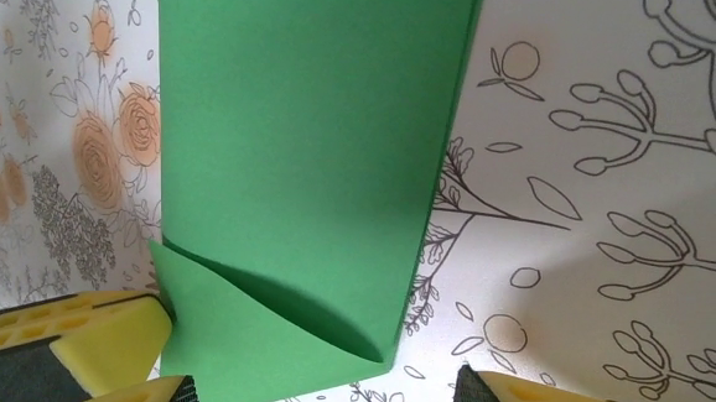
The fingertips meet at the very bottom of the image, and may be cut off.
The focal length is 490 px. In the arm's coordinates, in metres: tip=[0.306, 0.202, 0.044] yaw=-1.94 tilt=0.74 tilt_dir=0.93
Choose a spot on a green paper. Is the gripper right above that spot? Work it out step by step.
Green paper: at (317, 32)
Going straight down, the gripper lands at: (415, 332)
Error right in the picture ≈ -0.027 m
Error up in the picture ≈ 0.070 m
Picture right, in the arm's axes = (cos(yaw), sin(yaw)) = (cos(-1.94), sin(-1.94)) = (-0.361, -0.933)
Picture up, in the arm's axes = (-sin(yaw), cos(yaw)) = (0.933, -0.361)
Move = error right * picture right + error up * picture up = -0.027 * (-0.361, -0.933) + 0.070 * (0.933, -0.361) = (0.075, 0.000) m
Target = tip + move = (0.306, 0.202) + (0.075, 0.000) = (0.381, 0.202) m
Distance to move = sqrt(0.075^2 + 0.000^2) = 0.075 m
Lined up (within 0.02 m)? 0.075 >= 0.02, so no
